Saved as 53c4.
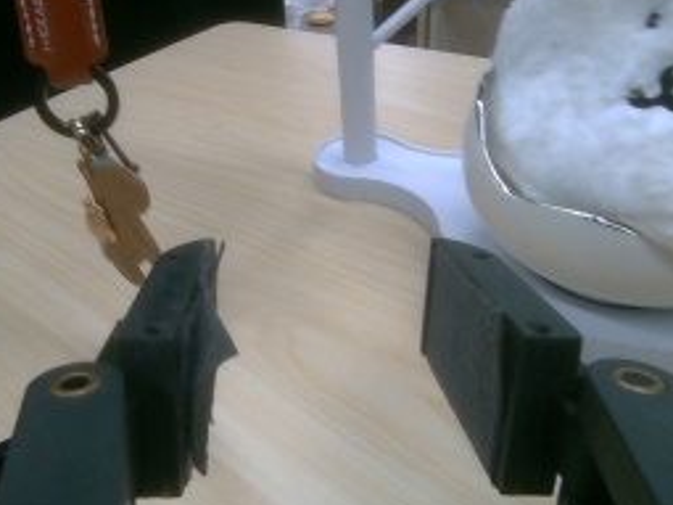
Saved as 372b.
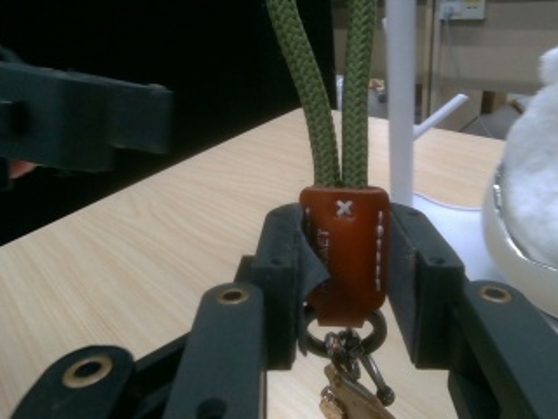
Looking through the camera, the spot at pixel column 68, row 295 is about 0.335m away.
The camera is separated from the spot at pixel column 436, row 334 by 0.072m.
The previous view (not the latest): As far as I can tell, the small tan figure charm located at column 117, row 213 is 0.189m from the camera.
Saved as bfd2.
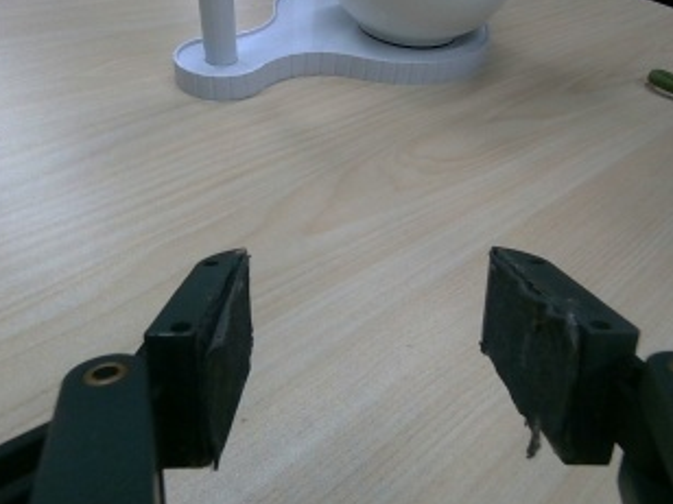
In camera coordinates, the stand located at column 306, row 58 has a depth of 0.308m.
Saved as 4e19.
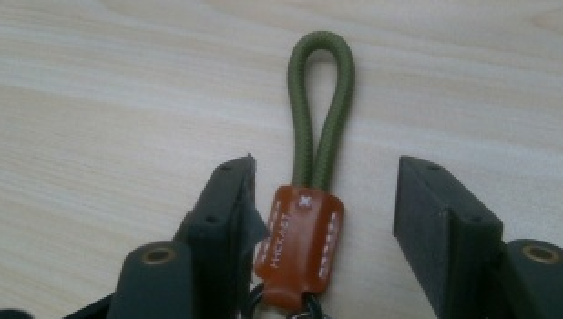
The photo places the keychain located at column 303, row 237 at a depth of 0.132m.
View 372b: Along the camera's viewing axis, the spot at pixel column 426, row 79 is 1.587m out.
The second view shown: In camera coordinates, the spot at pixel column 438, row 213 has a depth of 0.319m.
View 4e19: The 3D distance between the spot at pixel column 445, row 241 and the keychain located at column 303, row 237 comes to 0.063m.
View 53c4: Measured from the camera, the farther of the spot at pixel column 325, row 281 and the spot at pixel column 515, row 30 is the spot at pixel column 325, row 281.
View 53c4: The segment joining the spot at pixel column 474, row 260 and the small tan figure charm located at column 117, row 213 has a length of 0.136m.
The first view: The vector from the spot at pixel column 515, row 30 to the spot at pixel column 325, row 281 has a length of 0.139m.
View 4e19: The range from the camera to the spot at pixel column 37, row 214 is 0.171m.
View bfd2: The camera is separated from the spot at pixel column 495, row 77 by 0.341m.
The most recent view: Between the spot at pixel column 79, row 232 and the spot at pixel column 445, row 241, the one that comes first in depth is the spot at pixel column 445, row 241.
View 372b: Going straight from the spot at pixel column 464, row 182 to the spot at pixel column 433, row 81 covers 1.401m.
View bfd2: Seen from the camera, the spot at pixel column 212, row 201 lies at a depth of 0.221m.
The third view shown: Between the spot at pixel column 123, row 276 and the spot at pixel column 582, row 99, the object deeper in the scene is the spot at pixel column 582, row 99.
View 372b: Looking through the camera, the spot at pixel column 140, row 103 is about 0.143m away.
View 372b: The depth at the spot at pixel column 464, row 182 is 0.379m.
